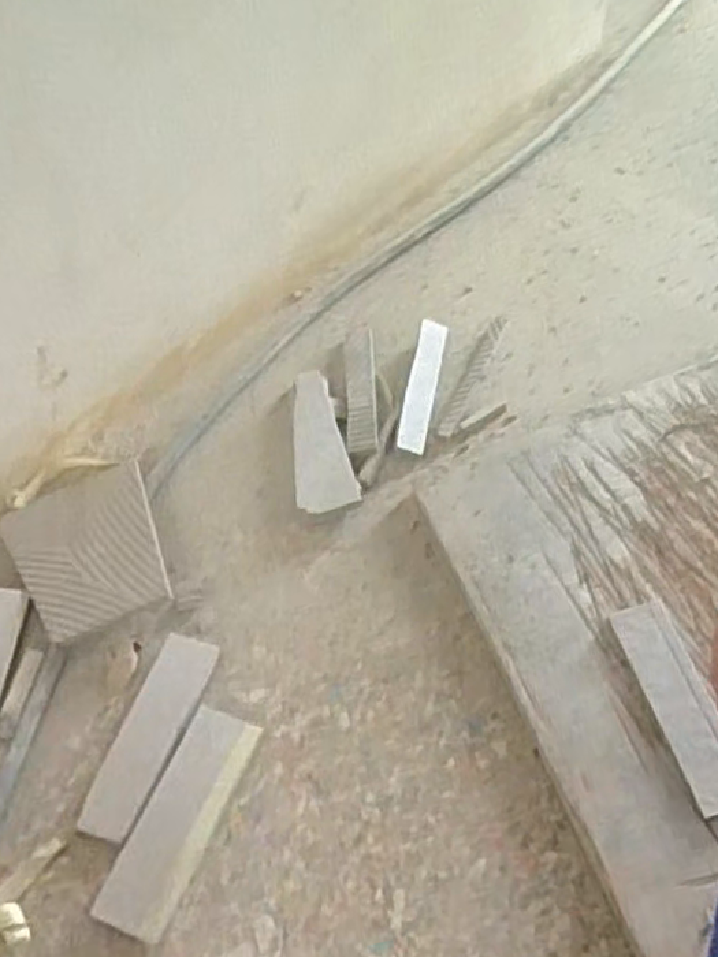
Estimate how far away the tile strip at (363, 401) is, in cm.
82.1
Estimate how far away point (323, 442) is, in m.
0.786
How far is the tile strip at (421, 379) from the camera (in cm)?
82.4
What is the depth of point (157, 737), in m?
0.653
